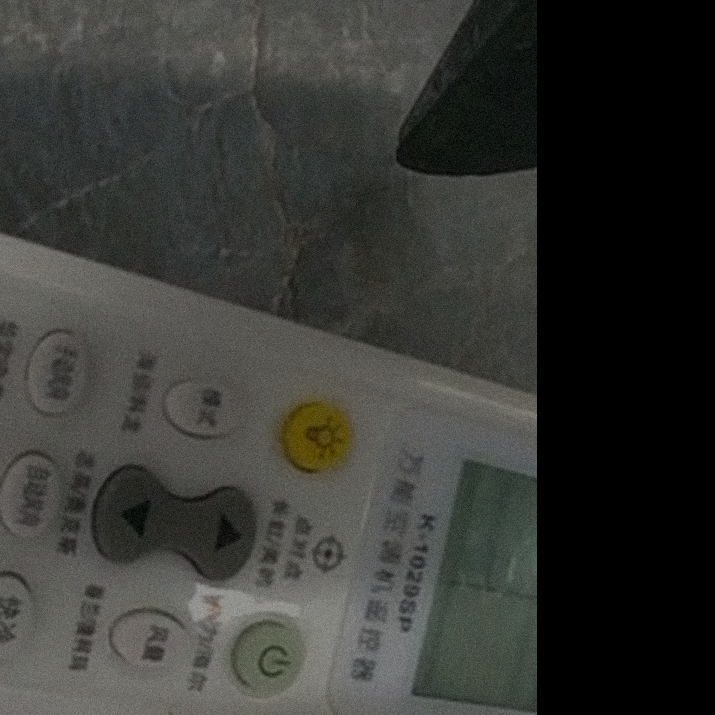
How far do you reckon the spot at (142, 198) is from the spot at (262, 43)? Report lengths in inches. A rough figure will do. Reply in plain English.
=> The distance is about 1 in.
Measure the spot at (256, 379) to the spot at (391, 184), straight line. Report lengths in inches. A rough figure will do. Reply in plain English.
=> I'd say 2 in.
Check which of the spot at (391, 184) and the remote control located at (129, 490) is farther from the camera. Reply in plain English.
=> Farther: the spot at (391, 184)
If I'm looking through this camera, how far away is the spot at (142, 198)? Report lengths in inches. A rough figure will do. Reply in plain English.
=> I'd estimate 6 in.
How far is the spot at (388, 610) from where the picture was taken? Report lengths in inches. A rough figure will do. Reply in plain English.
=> 5 in, roughly.
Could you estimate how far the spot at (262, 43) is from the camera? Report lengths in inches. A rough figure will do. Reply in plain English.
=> I'd say 6 in.
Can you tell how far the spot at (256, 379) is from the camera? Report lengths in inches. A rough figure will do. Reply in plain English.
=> Around 5 in.
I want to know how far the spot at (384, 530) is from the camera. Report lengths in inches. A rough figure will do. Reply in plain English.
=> It's roughly 5 in from the lens.
